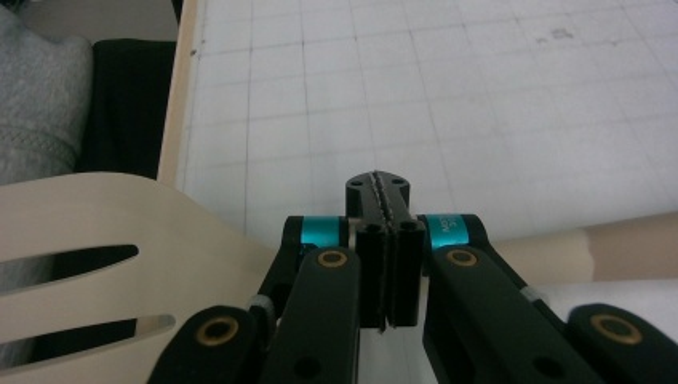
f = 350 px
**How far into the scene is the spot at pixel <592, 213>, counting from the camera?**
Roughly 11.4 cm.

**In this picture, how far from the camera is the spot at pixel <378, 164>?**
Its depth is about 12.6 cm.

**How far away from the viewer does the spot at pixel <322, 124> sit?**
Around 13.5 cm.

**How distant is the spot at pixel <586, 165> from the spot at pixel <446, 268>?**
9.1 cm or so.

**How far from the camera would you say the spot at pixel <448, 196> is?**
Around 11.9 cm.

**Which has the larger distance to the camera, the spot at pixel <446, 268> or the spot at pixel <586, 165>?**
The spot at pixel <586, 165> lies farther out.

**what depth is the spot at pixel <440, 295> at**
Looks like 6.6 cm.

